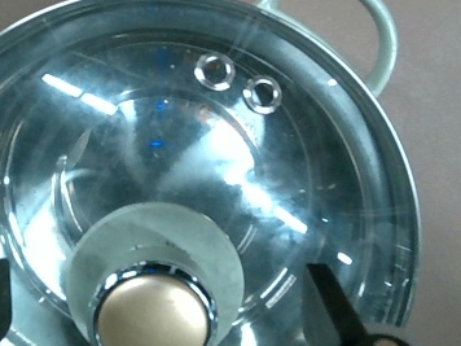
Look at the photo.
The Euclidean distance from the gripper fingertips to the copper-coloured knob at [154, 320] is 13 mm.
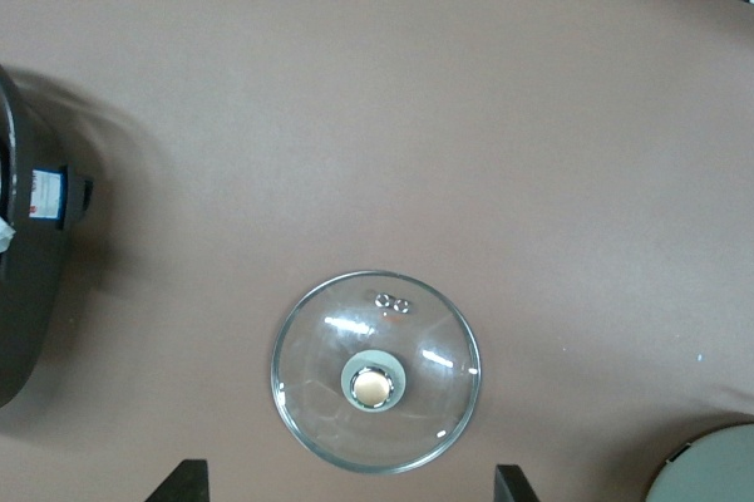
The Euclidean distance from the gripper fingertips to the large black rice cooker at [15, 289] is 442 mm.
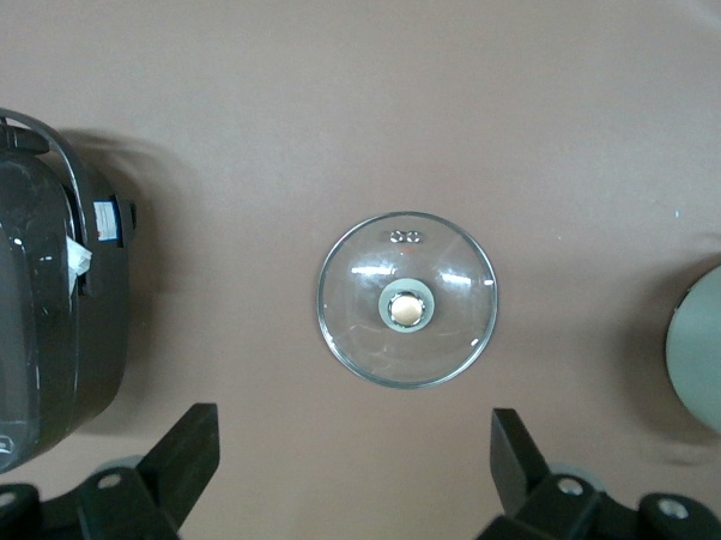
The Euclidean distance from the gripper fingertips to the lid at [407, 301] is 404 mm.
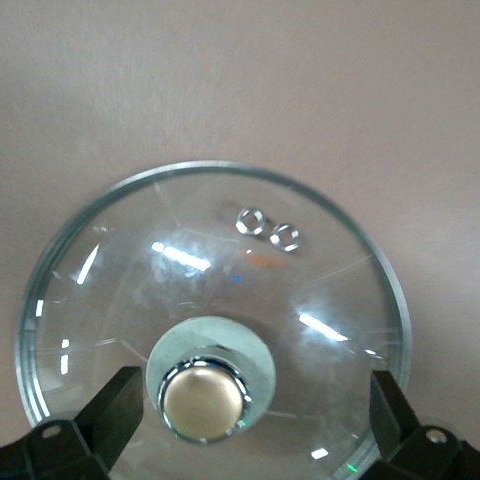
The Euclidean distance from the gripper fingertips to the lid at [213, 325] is 57 mm.
